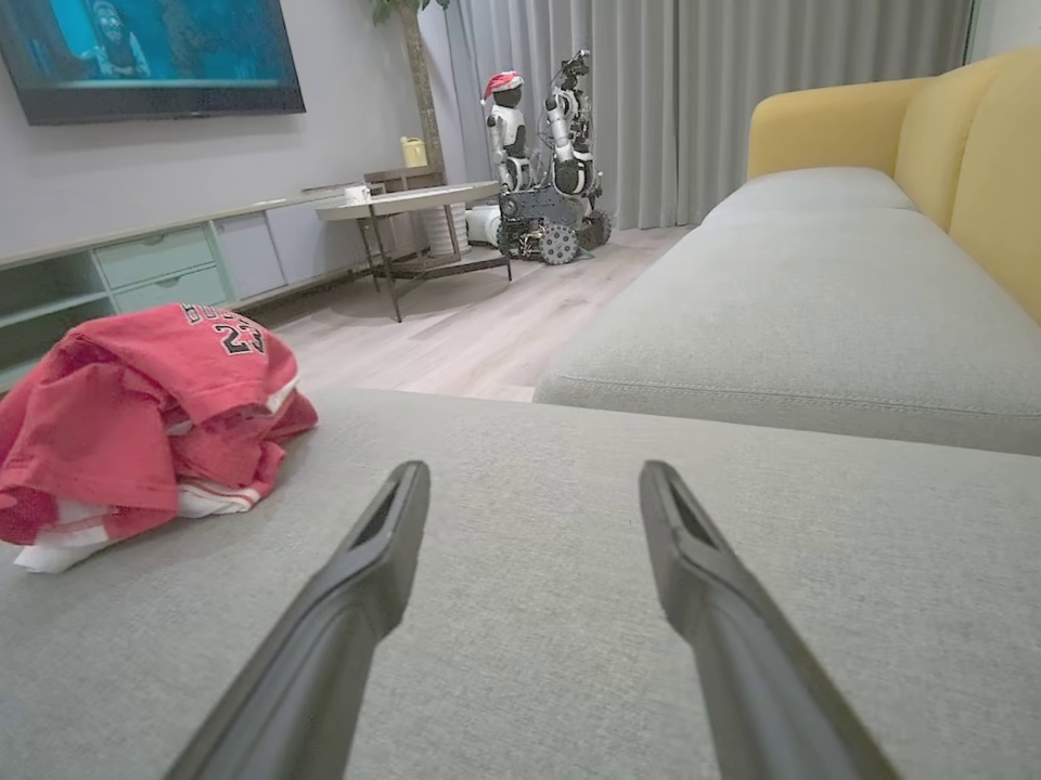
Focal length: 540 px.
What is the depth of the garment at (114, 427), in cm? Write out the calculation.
Real size ≈ 13.6 cm
Opposite edges: (81, 324), (148, 530)
Size in pixels = sqrt((148 - 81)^2 + (530 - 324)^2) = 217 px
Depth = focal length * real size / size in pixels = 540 * 13.6 / 217 = 33.8 cm
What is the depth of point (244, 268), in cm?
217.0
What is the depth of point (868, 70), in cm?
272.6
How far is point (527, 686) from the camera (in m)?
0.216
